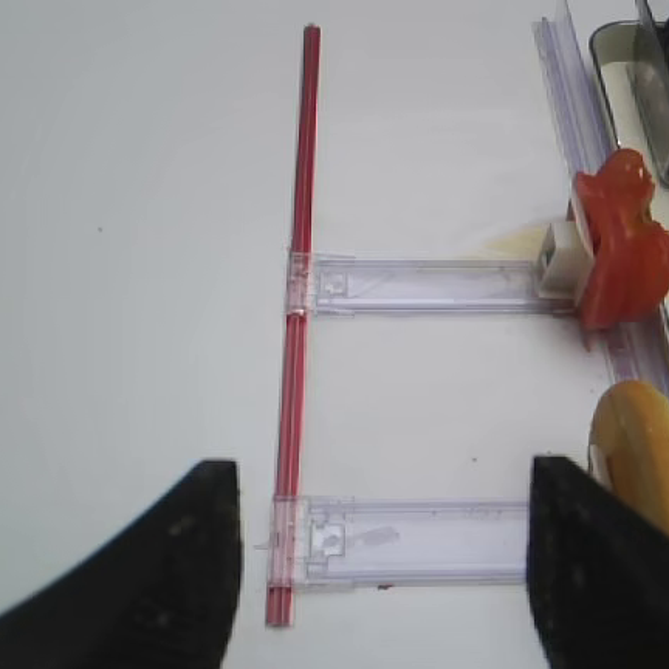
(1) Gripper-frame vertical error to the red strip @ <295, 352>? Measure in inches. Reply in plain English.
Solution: The up/down move of the end effector in its own frame that lines it up with the red strip @ <295, 352> is 3.1 in down.
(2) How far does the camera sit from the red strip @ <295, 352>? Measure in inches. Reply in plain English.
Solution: Looking through the camera, the red strip @ <295, 352> is about 15.2 in away.
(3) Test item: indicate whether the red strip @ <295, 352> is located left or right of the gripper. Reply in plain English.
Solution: Compared with the jaws, the red strip @ <295, 352> is off to the left.
